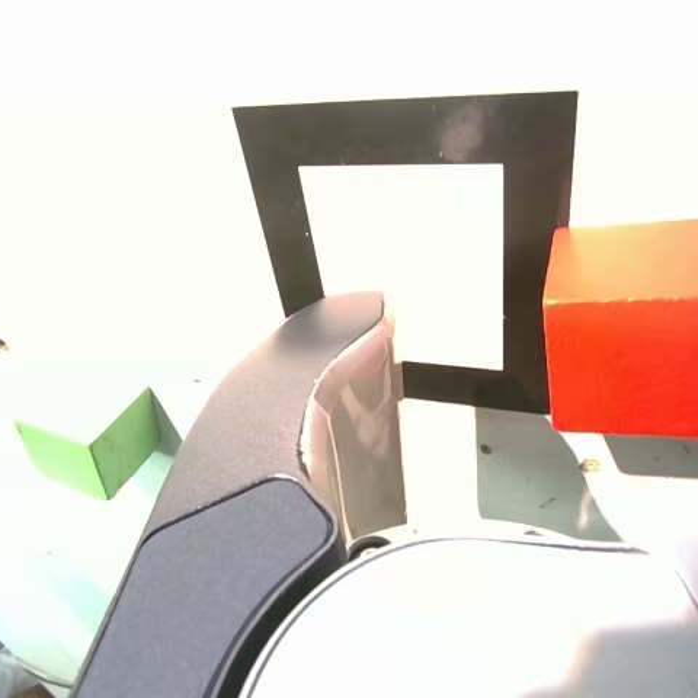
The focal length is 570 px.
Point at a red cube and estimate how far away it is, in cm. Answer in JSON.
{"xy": [643, 298], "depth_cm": 12.0}
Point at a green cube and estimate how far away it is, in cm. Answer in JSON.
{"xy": [96, 466], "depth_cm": 23.8}
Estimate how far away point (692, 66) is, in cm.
12.7
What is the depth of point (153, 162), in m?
0.186
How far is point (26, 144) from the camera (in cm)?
19.8
